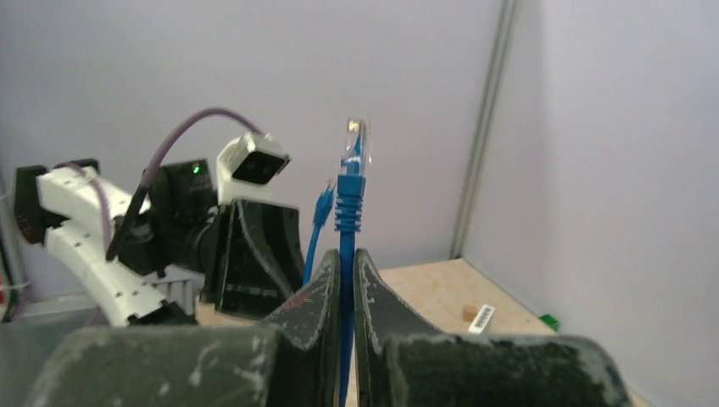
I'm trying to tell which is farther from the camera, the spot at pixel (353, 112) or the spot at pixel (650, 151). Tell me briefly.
It would be the spot at pixel (353, 112).
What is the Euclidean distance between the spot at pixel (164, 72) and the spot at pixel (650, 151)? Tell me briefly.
Somewhere around 86.3 centimetres.
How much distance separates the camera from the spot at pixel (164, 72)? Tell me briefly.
That's 64.5 centimetres.
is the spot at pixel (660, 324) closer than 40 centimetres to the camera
nope
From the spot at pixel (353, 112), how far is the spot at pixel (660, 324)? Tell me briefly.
Around 70.4 centimetres.
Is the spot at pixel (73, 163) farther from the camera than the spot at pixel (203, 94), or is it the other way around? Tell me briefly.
The spot at pixel (203, 94) is the more distant one.
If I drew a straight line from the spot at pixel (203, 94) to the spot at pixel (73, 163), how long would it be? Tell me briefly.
Roughly 25.4 centimetres in a straight line.
